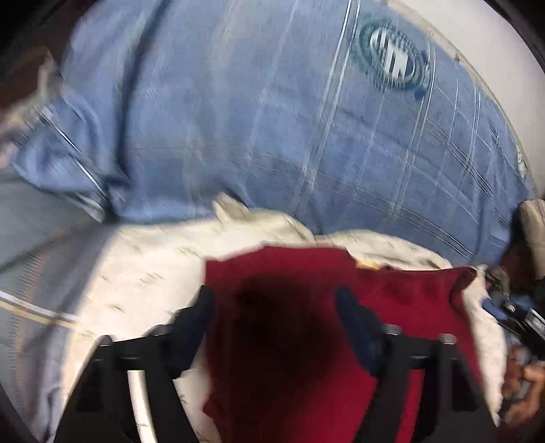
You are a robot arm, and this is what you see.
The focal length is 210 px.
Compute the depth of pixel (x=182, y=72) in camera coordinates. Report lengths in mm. About 187 millimeters
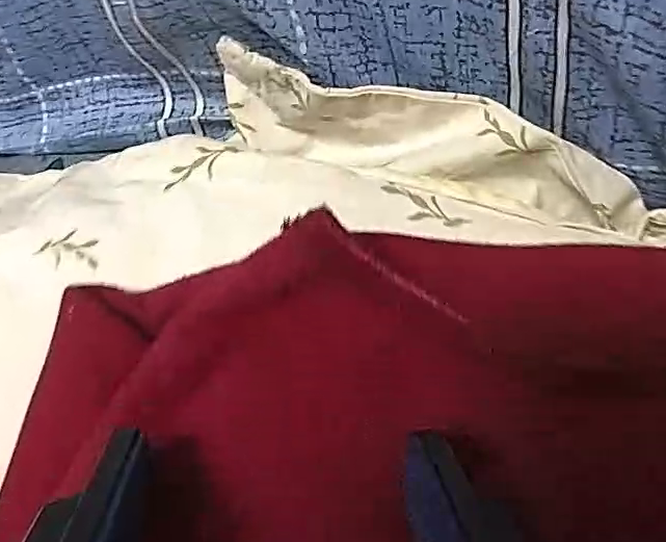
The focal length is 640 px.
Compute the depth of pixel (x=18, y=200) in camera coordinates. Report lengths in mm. About 193 millimeters
